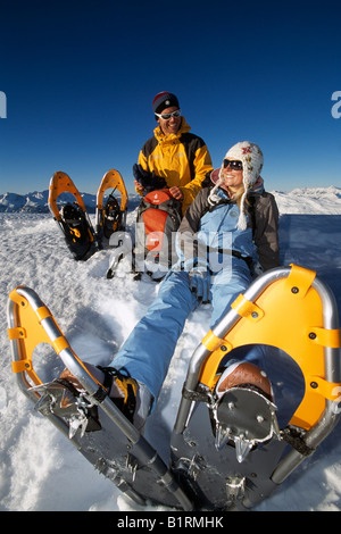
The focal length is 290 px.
Does the man in yellow jacket fit in 0.7 feet of space side to side? Answer: no
Which would need a longer box to fit in, the knit hat with earflaps or the red backpack? Answer: the red backpack
Report the depth value at the red backpack. Give it in feet. Answer: 5 feet
Tell me how far it is between the knit hat with earflaps seen at column 249, row 173 and the red backpack seen at column 157, row 232. Give it in feet. Answer: 2 feet
Check whether the width of the knit hat with earflaps is under 0.3 feet. Answer: no
